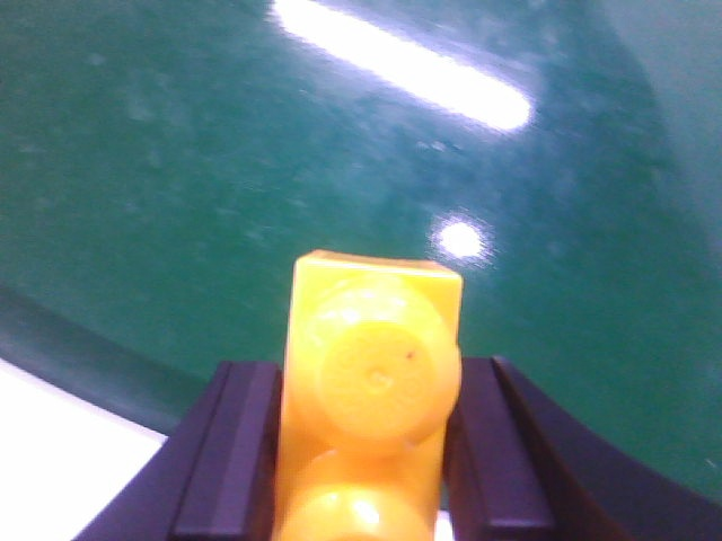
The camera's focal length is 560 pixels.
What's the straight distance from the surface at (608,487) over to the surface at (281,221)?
Roughly 260 mm in a straight line.

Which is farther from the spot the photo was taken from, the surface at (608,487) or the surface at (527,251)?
My answer is the surface at (527,251).

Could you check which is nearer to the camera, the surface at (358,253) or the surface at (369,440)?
The surface at (369,440), I think.

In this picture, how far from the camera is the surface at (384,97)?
That's 341 mm.

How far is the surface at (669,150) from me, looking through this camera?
346 mm or so.

